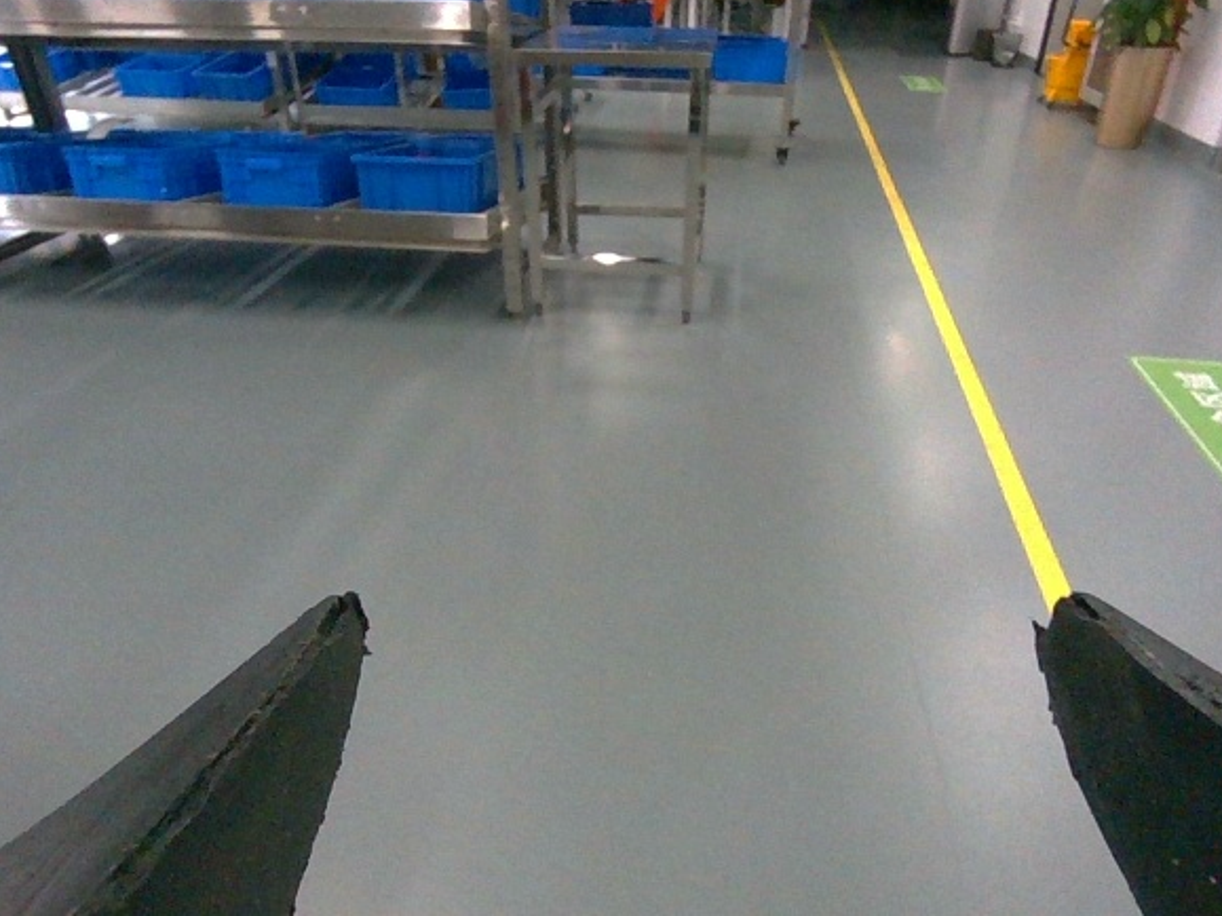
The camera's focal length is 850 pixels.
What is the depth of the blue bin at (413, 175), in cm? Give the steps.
True size: about 38.0 cm
Endpoints: (357, 175), (494, 175)
Size in pixels = 494 - 357 = 137 px
Depth = focal length * true size / size in pixels = 850 * 38.0 / 137 = 235.8 cm
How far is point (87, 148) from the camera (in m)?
2.43
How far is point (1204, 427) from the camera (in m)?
2.10
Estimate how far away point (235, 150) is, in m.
2.42
